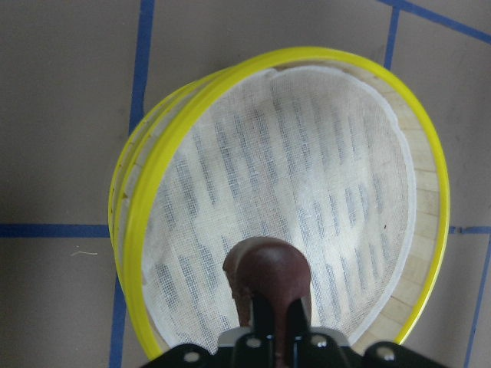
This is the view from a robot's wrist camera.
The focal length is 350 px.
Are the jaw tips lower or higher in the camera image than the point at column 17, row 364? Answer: higher
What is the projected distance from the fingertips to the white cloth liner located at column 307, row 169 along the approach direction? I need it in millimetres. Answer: 97 millimetres
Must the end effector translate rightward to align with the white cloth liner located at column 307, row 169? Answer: yep
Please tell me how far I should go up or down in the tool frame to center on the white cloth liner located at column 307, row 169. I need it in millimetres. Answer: 59 millimetres up
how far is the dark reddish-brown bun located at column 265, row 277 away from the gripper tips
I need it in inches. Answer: 1.2 inches
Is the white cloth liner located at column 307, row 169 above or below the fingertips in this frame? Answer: above
